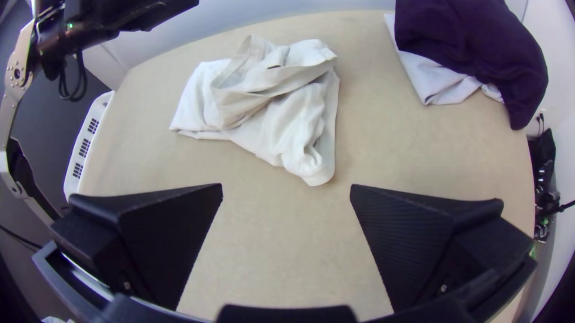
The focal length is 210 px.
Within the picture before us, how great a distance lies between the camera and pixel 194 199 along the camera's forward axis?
2.99 inches

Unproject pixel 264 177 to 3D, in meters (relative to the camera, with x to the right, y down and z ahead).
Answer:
(-0.031, 0.053, 0.265)

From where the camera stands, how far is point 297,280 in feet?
0.634

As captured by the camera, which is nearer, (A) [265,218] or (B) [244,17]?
(A) [265,218]

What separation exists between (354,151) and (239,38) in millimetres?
378

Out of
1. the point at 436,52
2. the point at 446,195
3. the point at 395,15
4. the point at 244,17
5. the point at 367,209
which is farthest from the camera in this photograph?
the point at 244,17

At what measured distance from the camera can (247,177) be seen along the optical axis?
0.894ft

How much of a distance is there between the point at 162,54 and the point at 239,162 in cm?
58.2

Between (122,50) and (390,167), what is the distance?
1.247 metres

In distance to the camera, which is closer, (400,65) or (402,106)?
(402,106)

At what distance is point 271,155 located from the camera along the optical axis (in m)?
0.244

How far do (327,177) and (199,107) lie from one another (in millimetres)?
241

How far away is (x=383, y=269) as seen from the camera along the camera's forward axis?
6.7 cm

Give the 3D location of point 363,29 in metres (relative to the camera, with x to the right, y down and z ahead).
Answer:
(0.144, -0.205, 0.334)

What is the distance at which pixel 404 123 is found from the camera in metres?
0.236

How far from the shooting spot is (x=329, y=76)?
290 mm

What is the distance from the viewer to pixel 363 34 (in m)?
0.327

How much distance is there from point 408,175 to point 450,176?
0.195ft

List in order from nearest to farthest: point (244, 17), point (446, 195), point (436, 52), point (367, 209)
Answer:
point (367, 209)
point (446, 195)
point (436, 52)
point (244, 17)

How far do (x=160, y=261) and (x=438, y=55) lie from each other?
342 millimetres

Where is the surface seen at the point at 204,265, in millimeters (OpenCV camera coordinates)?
(-117, 181, 230)

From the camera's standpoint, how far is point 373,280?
168 mm

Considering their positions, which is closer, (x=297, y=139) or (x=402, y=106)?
(x=297, y=139)
